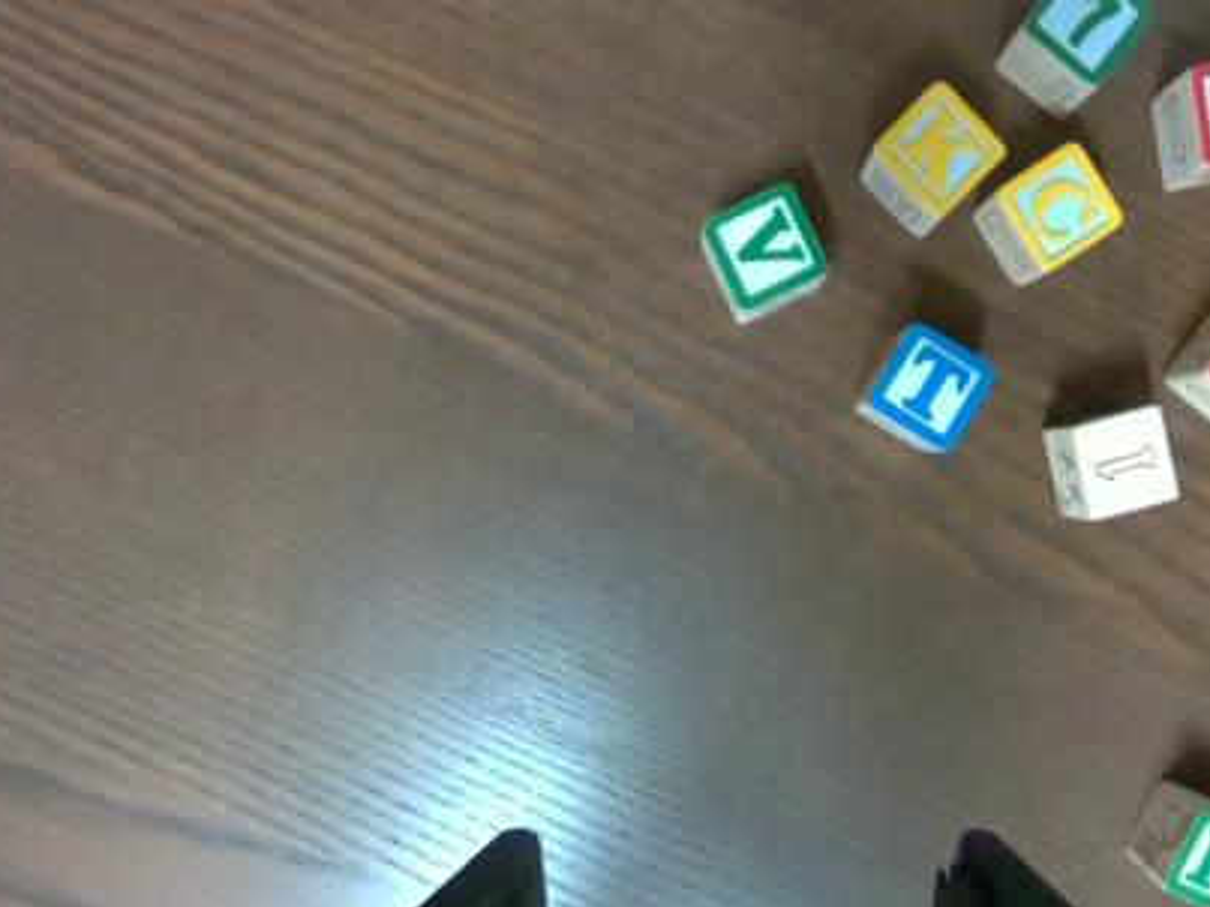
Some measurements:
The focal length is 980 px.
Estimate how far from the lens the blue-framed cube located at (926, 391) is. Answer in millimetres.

Around 299 millimetres.

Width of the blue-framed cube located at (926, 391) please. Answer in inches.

I'd estimate 1.3 inches.

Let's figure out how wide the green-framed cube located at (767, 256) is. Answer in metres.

Best guess: 0.032 metres.

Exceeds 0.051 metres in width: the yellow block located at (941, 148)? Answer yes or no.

no

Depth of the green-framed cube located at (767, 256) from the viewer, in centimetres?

It's about 29.4 centimetres away.

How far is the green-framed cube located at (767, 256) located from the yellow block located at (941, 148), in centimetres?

6.2 centimetres or so.

